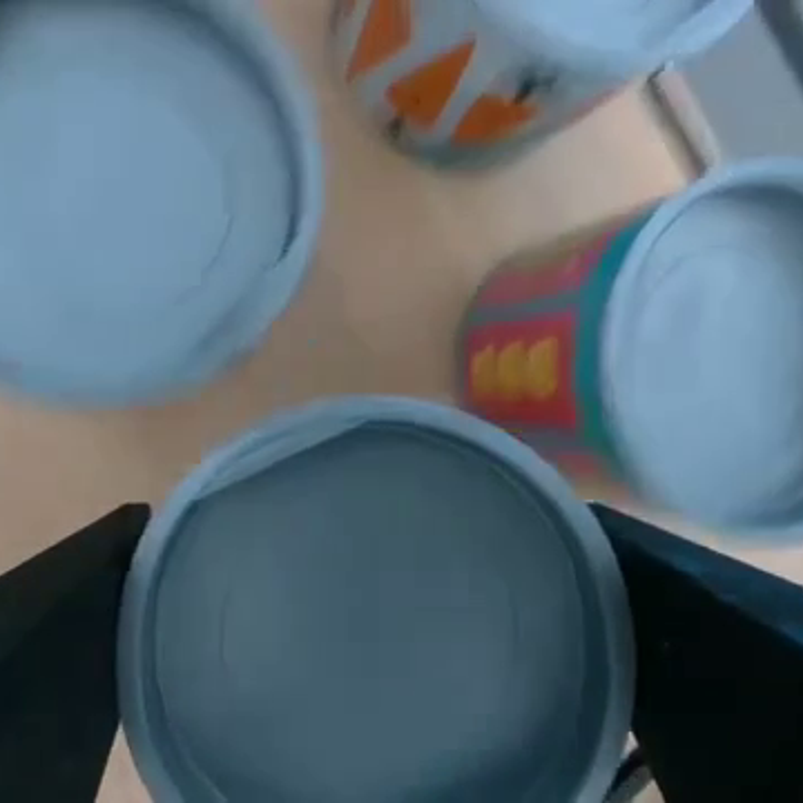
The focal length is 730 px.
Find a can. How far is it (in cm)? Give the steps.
Position in the image: (697, 349)
Endpoints: (642, 497), (780, 160)
Size in the image = √((780 − 642)² + (497 − 160)²) = 364 px
Actual size ≈ 5.9 cm
Depth = focal length × actual size / size in the image = 730 × 5.9 / 364 = 11.8 cm
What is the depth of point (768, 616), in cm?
7.3
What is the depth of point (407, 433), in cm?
9.4
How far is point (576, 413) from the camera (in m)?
0.131
